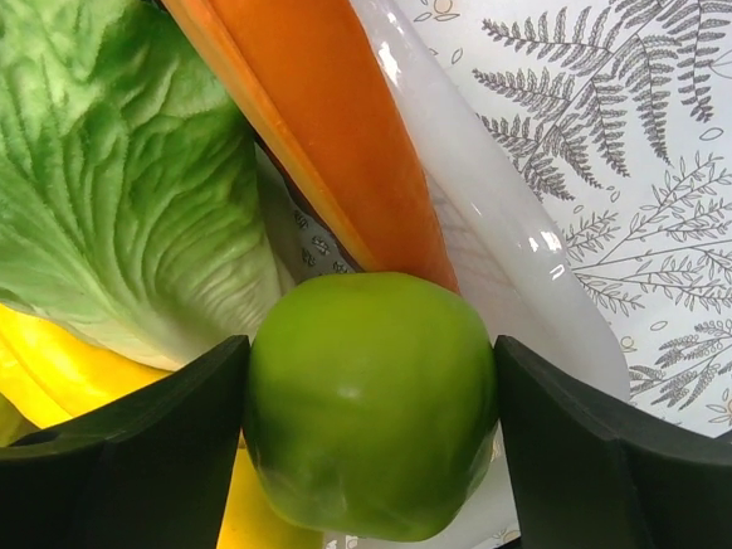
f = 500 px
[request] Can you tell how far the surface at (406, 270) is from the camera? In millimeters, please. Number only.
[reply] 144
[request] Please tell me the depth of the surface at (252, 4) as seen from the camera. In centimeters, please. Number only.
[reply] 9.0
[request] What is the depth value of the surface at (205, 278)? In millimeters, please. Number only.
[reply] 161
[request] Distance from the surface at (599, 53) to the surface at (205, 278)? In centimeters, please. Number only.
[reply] 18.5
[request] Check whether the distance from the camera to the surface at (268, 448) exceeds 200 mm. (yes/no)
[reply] No
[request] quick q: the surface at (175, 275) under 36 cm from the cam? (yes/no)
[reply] Yes
